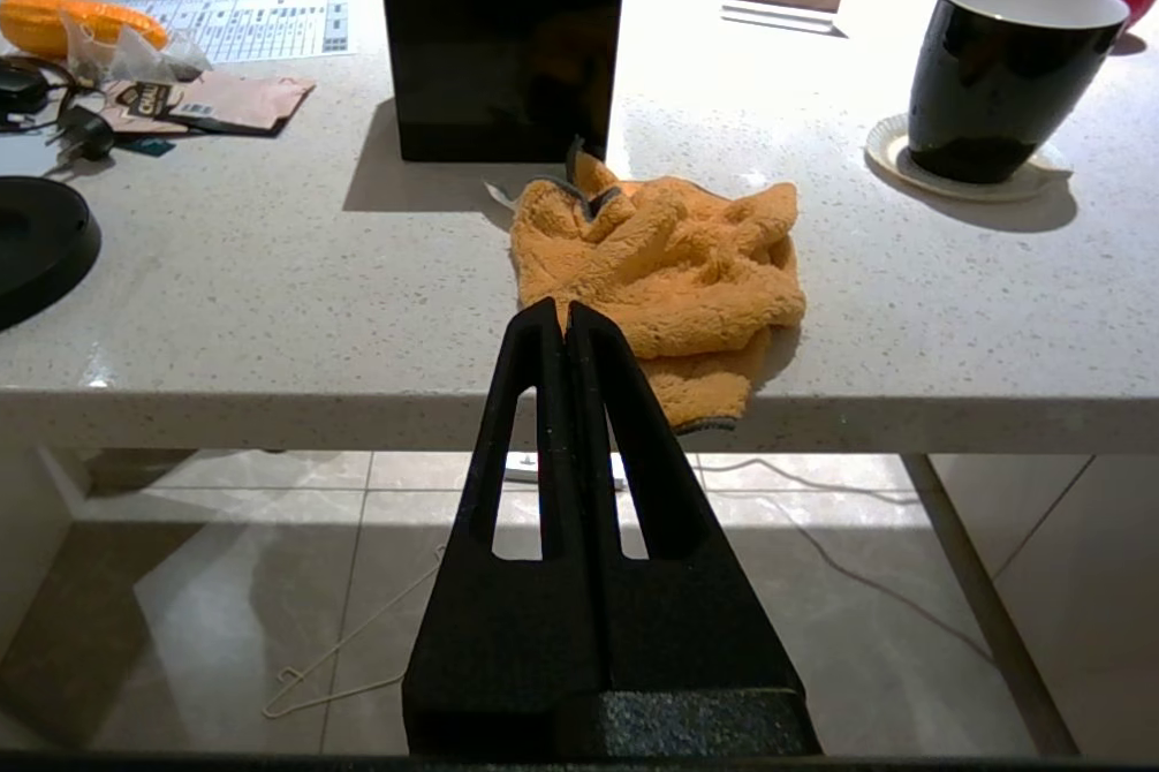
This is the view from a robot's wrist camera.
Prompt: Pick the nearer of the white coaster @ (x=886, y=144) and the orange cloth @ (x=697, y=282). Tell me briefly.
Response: The orange cloth is closer.

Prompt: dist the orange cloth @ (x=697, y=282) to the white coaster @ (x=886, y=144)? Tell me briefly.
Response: roughly 233 millimeters

